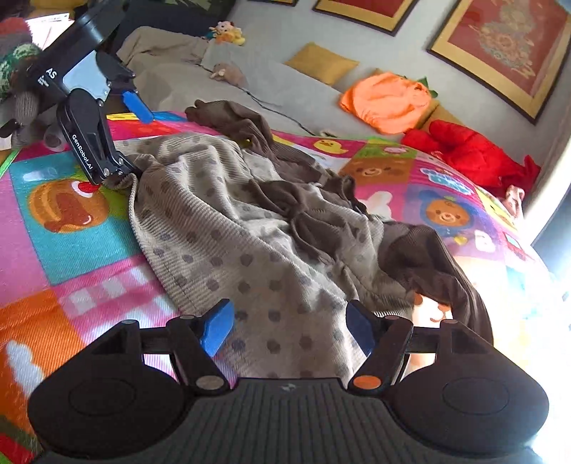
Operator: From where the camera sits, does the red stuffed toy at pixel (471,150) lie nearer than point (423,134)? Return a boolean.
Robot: true
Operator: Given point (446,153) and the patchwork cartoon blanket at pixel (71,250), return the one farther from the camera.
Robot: point (446,153)
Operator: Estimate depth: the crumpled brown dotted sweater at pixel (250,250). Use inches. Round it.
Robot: 8 inches
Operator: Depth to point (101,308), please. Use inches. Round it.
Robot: 5 inches
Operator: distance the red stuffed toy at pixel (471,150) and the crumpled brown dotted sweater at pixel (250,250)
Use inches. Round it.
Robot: 36 inches
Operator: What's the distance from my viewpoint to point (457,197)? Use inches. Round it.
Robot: 18 inches
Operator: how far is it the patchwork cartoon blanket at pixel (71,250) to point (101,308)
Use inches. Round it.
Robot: 2 inches
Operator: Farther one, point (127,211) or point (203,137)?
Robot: point (203,137)
